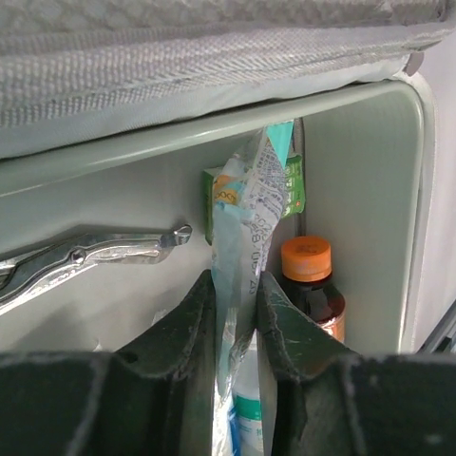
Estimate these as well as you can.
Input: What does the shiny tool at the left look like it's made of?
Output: Metal
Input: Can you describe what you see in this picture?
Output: Your black gripper holds a crumpled printed plastic packet over a pale grey container with a shiny metal tool, a dark bottle with an orange cap and a few other items inside.
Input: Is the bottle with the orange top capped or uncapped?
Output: Capped
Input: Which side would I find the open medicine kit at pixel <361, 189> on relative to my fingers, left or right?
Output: Right
